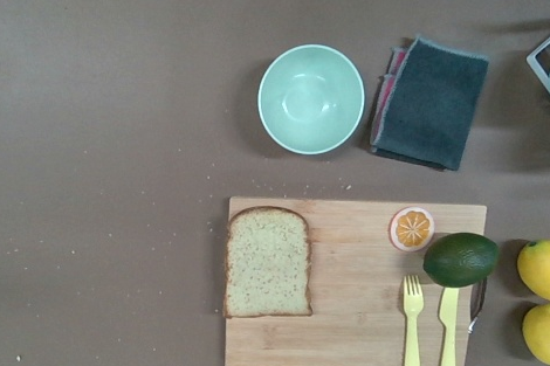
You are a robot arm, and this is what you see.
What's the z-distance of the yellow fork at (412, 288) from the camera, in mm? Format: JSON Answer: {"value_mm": 583}
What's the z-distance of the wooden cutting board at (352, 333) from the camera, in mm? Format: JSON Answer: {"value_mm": 603}
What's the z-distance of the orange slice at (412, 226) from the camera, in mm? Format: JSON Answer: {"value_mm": 571}
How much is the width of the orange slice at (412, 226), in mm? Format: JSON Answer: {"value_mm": 57}
